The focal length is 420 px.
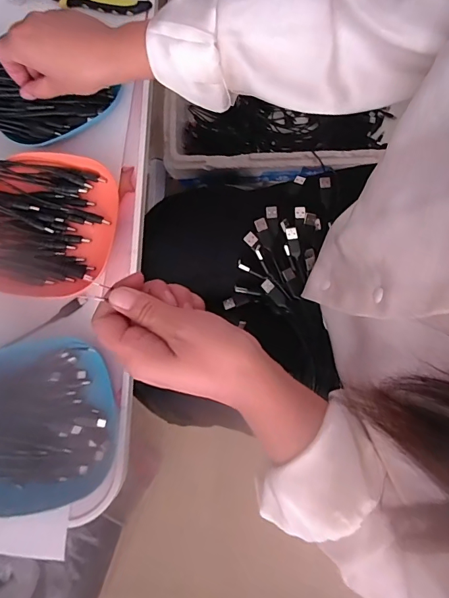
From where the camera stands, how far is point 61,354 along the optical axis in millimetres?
432

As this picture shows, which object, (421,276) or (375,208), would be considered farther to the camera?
(375,208)

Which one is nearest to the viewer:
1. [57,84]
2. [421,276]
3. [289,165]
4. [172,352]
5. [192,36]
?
[421,276]

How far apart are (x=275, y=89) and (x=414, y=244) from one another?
0.19m

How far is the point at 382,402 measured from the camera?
0.27 m

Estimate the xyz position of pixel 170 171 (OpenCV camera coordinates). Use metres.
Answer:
(-0.105, -0.257, 0.797)

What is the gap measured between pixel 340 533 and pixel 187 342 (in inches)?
5.98

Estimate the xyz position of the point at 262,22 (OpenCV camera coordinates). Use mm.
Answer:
(31, -229, 303)

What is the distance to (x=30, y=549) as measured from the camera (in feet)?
1.47

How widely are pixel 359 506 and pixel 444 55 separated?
288 mm

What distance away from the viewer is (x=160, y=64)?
0.33m

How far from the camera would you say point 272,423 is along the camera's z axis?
0.29 m

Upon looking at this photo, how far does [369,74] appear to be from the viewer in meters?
0.30

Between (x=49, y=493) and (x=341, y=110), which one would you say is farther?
(x=49, y=493)

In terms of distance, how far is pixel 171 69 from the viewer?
0.33 metres

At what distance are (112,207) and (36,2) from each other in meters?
0.26

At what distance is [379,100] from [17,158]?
13.69 inches

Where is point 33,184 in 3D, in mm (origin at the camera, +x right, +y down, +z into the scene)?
(-191, -119, 421)

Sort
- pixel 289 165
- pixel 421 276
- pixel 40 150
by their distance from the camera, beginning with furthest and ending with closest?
pixel 289 165, pixel 40 150, pixel 421 276

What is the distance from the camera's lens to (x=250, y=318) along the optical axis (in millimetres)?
484

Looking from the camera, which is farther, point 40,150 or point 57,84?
point 40,150

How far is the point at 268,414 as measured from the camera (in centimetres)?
28.8

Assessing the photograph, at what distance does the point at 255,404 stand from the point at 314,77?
0.27m
